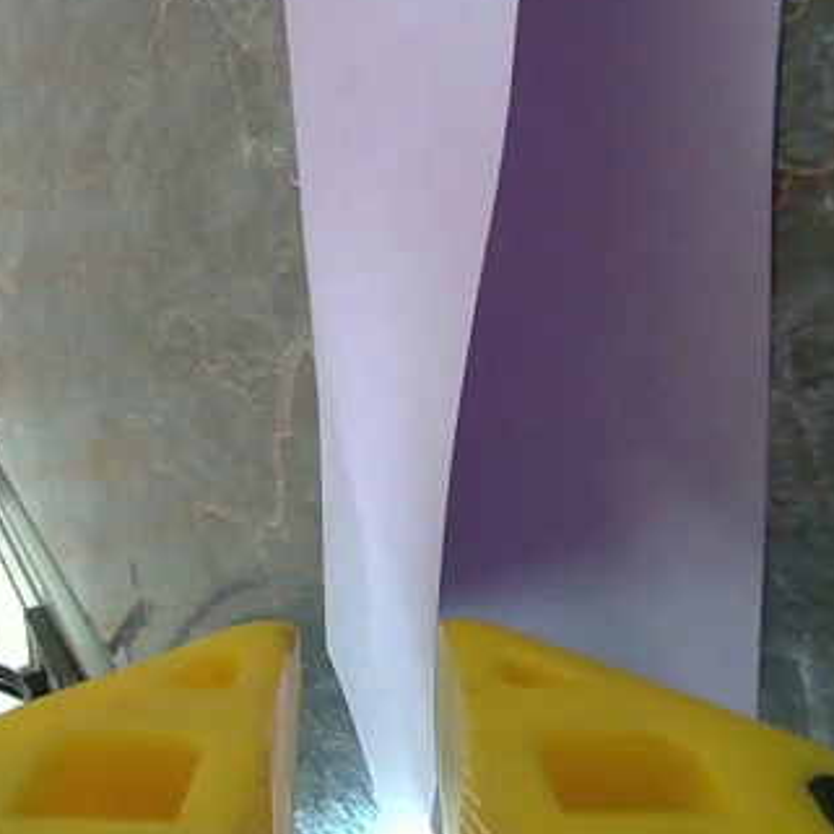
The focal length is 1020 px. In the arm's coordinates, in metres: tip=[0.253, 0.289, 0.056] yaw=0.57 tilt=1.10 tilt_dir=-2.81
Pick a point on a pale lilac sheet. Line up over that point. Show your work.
Pale lilac sheet: pixel (611, 424)
Where the gripper would land: (684, 566)
Offset right in the image ~ -0.012 m
Offset up in the image ~ 0.013 m
Image right, in the arm's axes = (cos(yaw), sin(yaw)) = (cos(0.57), sin(0.57)) = (0.842, 0.540)
Image up, in the arm's axes = (-sin(yaw), cos(yaw)) = (-0.540, 0.842)
Move = offset right * image right + offset up * image up = -0.012 * (0.842, 0.540) + 0.013 * (-0.540, 0.842) = (-0.017, 0.004) m
Goal = tip + move = (0.253, 0.289) + (-0.017, 0.004) = (0.236, 0.293) m
Length of the move = sqrt((-0.017)**2 + 0.004**2) = 0.017 m
Lined up before moving (within 0.02 m)? 0.017 < 0.02, so yes
